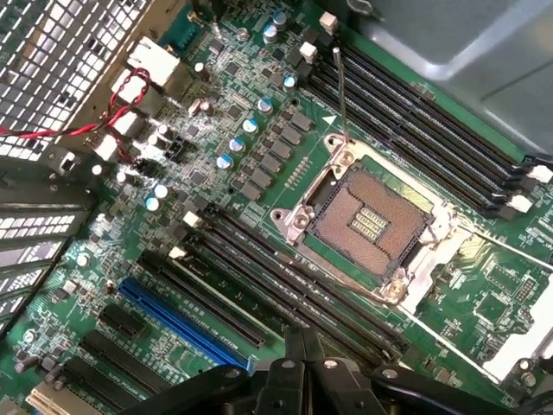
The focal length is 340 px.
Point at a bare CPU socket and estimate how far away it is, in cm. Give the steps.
Location: (372, 220)
Endpoints: (331, 196), (410, 251)
Span in pixels = sqrt((410 - 331)**2 + (251 - 196)**2) = 96 px
Actual span ~ 5.8 cm
Depth = focal length * actual span / span in pixels = 340 * 5.8 / 96 = 20.5 cm
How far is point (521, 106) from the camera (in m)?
0.177
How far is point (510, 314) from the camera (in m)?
0.206
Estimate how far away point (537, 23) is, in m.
0.132
